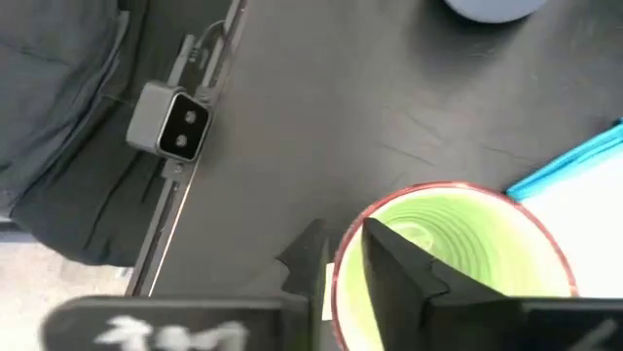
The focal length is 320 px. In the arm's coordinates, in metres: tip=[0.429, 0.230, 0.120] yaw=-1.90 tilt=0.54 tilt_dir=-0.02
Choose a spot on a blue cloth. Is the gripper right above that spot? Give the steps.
Blue cloth: pixel (604, 145)
Going straight down, the gripper lands at: (356, 226)
Gap right in the picture ≈ 0.150 m
Gap up in the picture ≈ 0.048 m
Picture right, in the arm's axes = (cos(yaw), sin(yaw)) = (cos(-1.90), sin(-1.90)) = (-0.323, -0.946)
Picture up, in the arm's axes = (-sin(yaw), cos(yaw)) = (0.946, -0.323)
Move = gap right · picture right + gap up · picture up = 0.150 · (-0.323, -0.946) + 0.048 · (0.946, -0.323) = (-0.003, -0.157) m
Goal = tip + move = (0.429, 0.230) + (-0.003, -0.157) = (0.426, 0.073) m
Distance to move = √((-0.003)² + (-0.157)²) = 0.157 m
Lined up (within 0.02 m)? 0.157 ≥ 0.02, so no
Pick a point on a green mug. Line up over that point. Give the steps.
Green mug: pixel (485, 234)
Going straight down, the gripper lands at: (356, 226)
Gap right in the picture ≈ 0.058 m
Gap up in the picture ≈ -0.002 m
Picture right, in the arm's axes = (cos(yaw), sin(yaw)) = (cos(-1.90), sin(-1.90)) = (-0.323, -0.946)
Picture up, in the arm's axes = (-sin(yaw), cos(yaw)) = (0.946, -0.323)
Move = gap right · picture right + gap up · picture up = 0.058 · (-0.323, -0.946) + (-0.002) · (0.946, -0.323) = (-0.021, -0.054) m
Goal = tip + move = (0.429, 0.230) + (-0.021, -0.054) = (0.408, 0.176) m
Distance to move = √((-0.021)² + (-0.054)²) = 0.058 m
Lined up already (within 0.02 m)? 0.058 ≥ 0.02, so no
